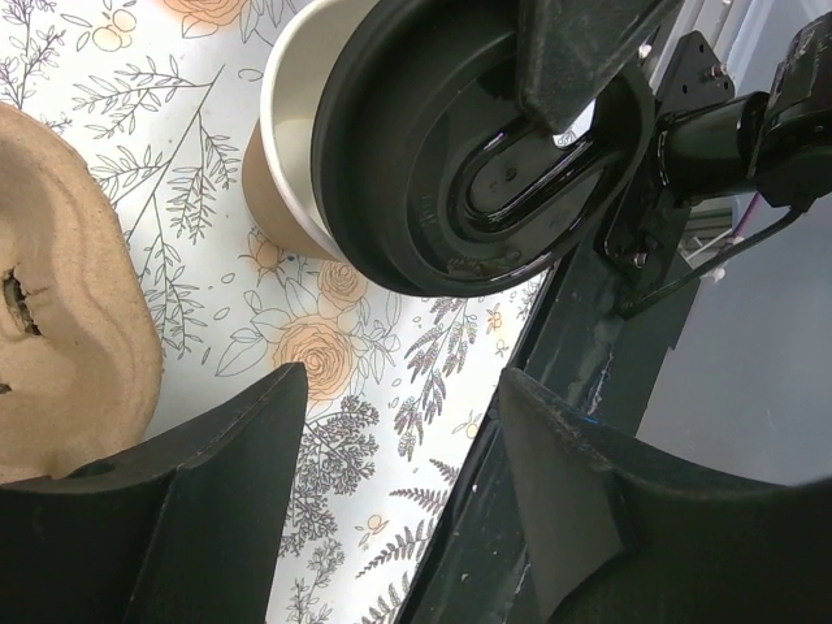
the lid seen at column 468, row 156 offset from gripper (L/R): Right 0.6 inches.
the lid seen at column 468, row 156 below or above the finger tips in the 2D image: Above.
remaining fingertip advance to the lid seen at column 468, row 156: 0.7 inches.
